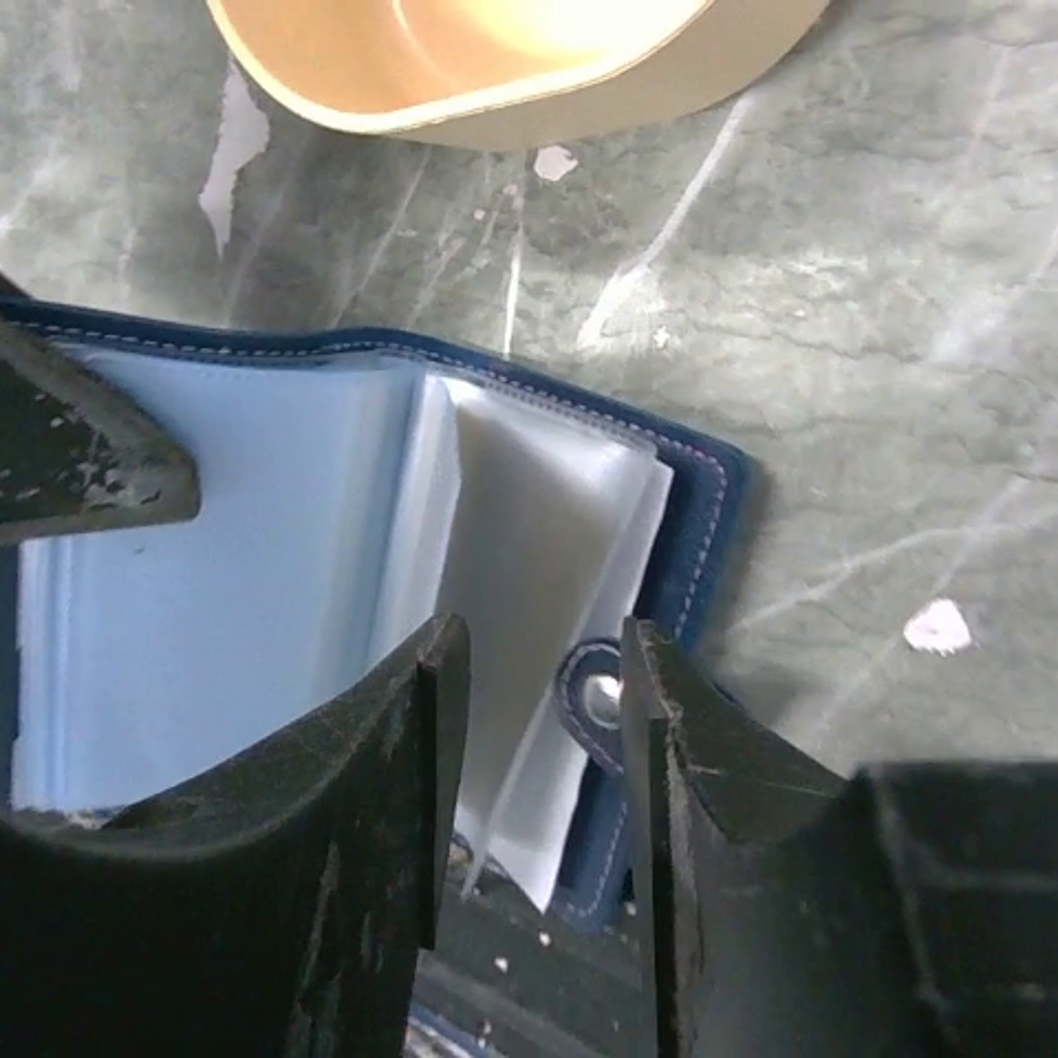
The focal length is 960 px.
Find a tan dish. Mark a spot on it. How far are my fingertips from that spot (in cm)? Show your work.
Where the fingertips would meet: pixel (542, 645), depth ~ 14.9 cm
Tan dish: pixel (455, 54), depth ~ 17.7 cm
Ahead = object depth - fingertip depth = 17.7 - 14.9 = 2.8 cm
Right of the fingertips ~ -1.7 cm
Down from the fingertips ~ -10.6 cm
Straight-line distance = sqrt(ahead**2 + right**2 + down**2) = sqrt(2.8**2 + (-1.7)**2 + (-10.6)**2) = 11.1 cm
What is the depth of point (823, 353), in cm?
15.9
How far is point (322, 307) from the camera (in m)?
0.208
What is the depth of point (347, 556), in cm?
18.8
